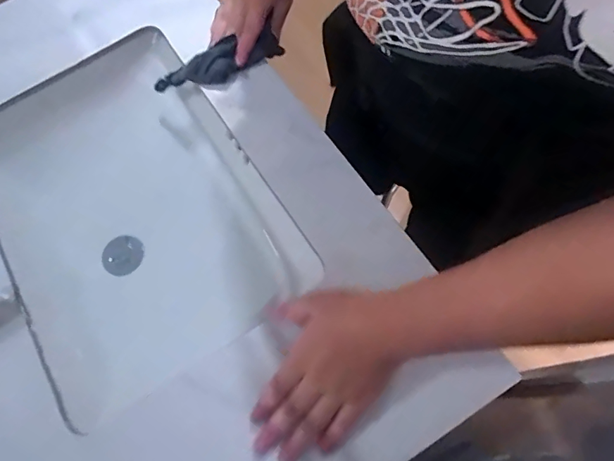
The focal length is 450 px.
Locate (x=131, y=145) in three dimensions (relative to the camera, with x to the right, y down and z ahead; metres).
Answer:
(-0.261, -0.126, 0.662)

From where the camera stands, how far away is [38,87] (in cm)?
59.0

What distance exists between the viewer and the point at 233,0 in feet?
1.894

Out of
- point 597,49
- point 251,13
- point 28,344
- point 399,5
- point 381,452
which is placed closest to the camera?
point 597,49

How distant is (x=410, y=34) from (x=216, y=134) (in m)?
0.380

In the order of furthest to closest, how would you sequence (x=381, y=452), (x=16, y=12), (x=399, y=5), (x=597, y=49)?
1. (x=16, y=12)
2. (x=381, y=452)
3. (x=399, y=5)
4. (x=597, y=49)

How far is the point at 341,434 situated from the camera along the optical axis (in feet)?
1.336

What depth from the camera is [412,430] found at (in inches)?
16.45

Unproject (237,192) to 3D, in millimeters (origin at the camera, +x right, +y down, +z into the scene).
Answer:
(-107, -59, 691)

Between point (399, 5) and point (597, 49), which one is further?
point (399, 5)

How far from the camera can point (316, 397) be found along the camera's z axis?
0.404 metres

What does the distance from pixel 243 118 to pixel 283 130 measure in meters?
0.052

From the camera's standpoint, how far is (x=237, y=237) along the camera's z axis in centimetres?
67.2

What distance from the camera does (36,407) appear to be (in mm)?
488

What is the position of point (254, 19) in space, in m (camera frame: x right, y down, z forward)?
(-0.066, -0.265, 0.567)

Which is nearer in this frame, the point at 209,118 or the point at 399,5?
the point at 399,5

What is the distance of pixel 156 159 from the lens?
2.216 feet

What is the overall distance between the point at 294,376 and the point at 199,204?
361 mm

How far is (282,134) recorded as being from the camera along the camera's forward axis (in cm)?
53.8

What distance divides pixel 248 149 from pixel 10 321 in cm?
31.8

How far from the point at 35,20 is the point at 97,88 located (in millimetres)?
133

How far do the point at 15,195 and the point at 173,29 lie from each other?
0.317 m

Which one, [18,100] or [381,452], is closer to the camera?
[381,452]
